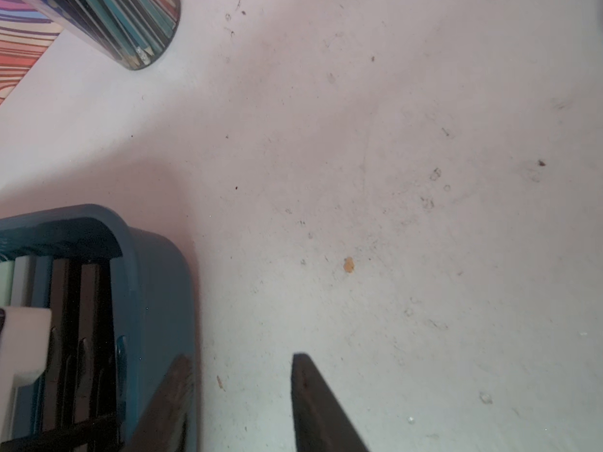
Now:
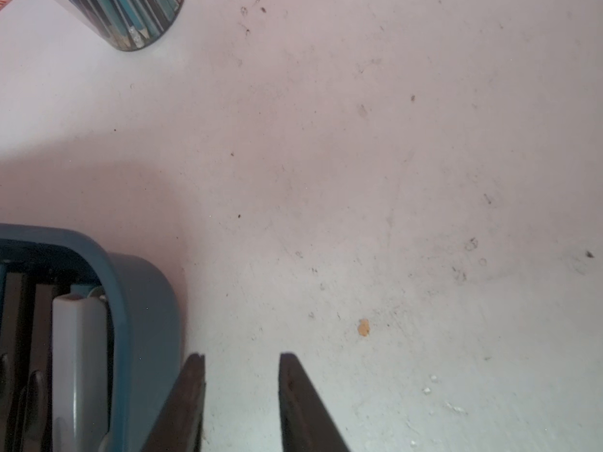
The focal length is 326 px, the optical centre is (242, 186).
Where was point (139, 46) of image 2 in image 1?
[147, 63]
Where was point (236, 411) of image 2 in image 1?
[246, 358]
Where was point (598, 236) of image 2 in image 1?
[548, 145]
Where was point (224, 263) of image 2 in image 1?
[227, 231]
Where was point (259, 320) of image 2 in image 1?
[259, 274]
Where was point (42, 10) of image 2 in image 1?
[71, 52]
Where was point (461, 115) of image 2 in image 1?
[416, 64]
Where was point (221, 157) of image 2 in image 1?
[218, 141]
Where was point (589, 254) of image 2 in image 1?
[541, 163]
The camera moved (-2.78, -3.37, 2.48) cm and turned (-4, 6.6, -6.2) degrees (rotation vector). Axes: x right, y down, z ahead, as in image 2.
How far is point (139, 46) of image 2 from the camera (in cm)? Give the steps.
Same point in image 1: (147, 63)
Lens distortion: small, but non-square pixels can throw off triangulation
Depth: about 25.6 cm
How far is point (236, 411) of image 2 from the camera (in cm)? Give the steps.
Same point in image 1: (246, 358)
Lens distortion: small, but non-square pixels can throw off triangulation
Depth: about 18.2 cm
